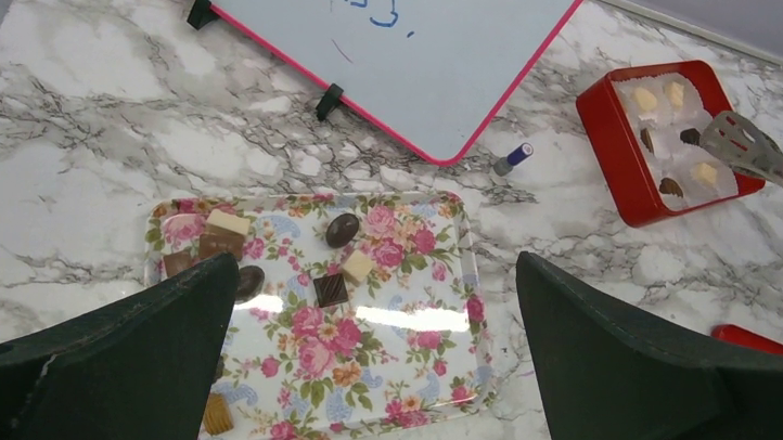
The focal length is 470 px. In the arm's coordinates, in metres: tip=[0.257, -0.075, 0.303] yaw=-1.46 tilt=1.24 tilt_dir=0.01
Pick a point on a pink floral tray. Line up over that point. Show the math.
Pink floral tray: pixel (369, 365)
Spot straight below the gripper: (288, 334)
Error right in the picture ≈ 0.073 m
Error up in the picture ≈ -0.025 m
Picture right, in the arm's axes = (cos(yaw), sin(yaw)) = (cos(-1.46), sin(-1.46)) = (0.111, -0.994)
Picture up, in the arm's axes = (-sin(yaw), cos(yaw)) = (0.994, 0.111)
Move = error right × picture right + error up × picture up = 0.073 × (0.111, -0.994) + (-0.025) × (0.994, 0.111) = (-0.017, -0.075) m
New position = tip + move = (0.257, -0.075) + (-0.017, -0.075) = (0.240, -0.150) m
Distance to move = √((-0.017)² + (-0.075)²) = 0.077 m
Already lined up (within 0.02 m)? 0.077 ≥ 0.02, so no
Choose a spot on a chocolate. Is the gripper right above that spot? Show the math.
Chocolate: pixel (344, 227)
Spot straight below the gripper: (288, 334)
Error right in the picture ≈ 0.041 m
Error up in the picture ≈ 0.095 m
Picture right, in the arm's axes = (cos(yaw), sin(yaw)) = (cos(-1.46), sin(-1.46)) = (0.111, -0.994)
Picture up, in the arm's axes = (-sin(yaw), cos(yaw)) = (0.994, 0.111)
Move = error right × picture right + error up × picture up = 0.041 × (0.111, -0.994) + 0.095 × (0.994, 0.111) = (0.099, -0.030) m
New position = tip + move = (0.257, -0.075) + (0.099, -0.030) = (0.356, -0.105) m
Distance to move = √(0.099² + (-0.030)²) = 0.103 m
Lined up (within 0.02 m)? 0.103 ≥ 0.02, so no
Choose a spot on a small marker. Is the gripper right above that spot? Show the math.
Small marker: pixel (506, 164)
Spot straight below the gripper: (288, 334)
Error right in the picture ≈ 0.215 m
Error up in the picture ≈ 0.181 m
Picture right, in the arm's axes = (cos(yaw), sin(yaw)) = (cos(-1.46), sin(-1.46)) = (0.111, -0.994)
Picture up, in the arm's axes = (-sin(yaw), cos(yaw)) = (0.994, 0.111)
Move = error right × picture right + error up × picture up = 0.215 × (0.111, -0.994) + 0.181 × (0.994, 0.111) = (0.204, -0.194) m
New position = tip + move = (0.257, -0.075) + (0.204, -0.194) = (0.461, -0.269) m
Distance to move = √(0.204² + (-0.194)²) = 0.282 m
Lined up (within 0.02 m)? 0.282 ≥ 0.02, so no
